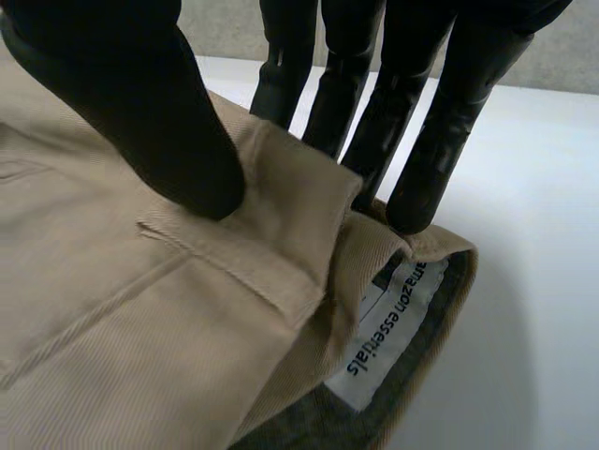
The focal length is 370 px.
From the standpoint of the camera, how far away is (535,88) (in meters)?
0.46

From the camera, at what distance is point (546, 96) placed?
439 mm

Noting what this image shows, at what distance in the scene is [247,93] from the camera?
516mm

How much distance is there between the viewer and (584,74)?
43.5 cm

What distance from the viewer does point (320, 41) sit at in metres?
0.57

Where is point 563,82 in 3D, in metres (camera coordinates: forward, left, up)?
(0.447, -0.328, 0.171)

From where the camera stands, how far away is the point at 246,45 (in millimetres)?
639

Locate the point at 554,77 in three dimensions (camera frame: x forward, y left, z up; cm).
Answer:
(45.0, -31.8, 17.8)

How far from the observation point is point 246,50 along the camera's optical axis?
643 mm

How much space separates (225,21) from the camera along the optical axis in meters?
0.64

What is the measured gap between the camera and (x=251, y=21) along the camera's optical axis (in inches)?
24.14
